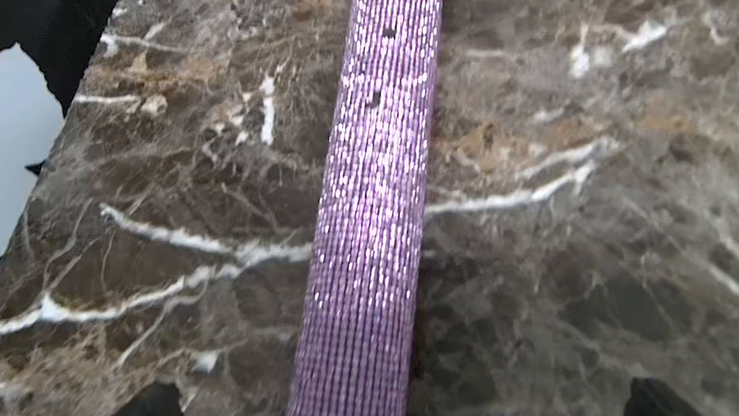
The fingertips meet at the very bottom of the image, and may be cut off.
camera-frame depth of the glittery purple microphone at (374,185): 15 cm
